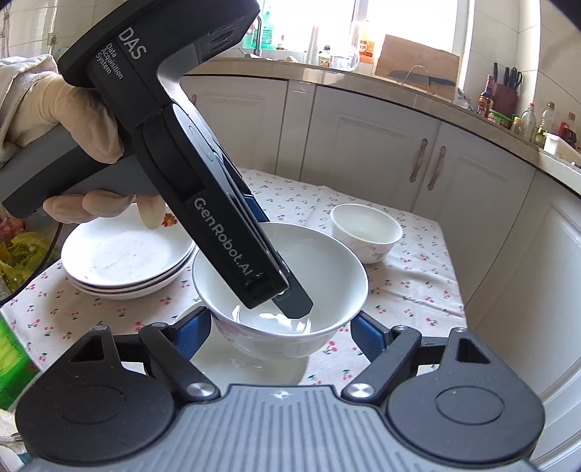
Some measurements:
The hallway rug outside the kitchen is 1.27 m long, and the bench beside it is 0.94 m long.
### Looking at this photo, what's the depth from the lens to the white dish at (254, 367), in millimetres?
Around 232 millimeters

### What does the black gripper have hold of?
It is holding a white bowl by its rim.

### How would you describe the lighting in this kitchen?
Bright, with daylight from a window

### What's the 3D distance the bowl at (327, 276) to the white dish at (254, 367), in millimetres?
Around 117 millimeters

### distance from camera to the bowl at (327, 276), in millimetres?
Around 182 millimeters

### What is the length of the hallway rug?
The hallway rug is 1.27 m long.

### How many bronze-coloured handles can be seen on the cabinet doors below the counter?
Two bronze-coloured handles can be seen.

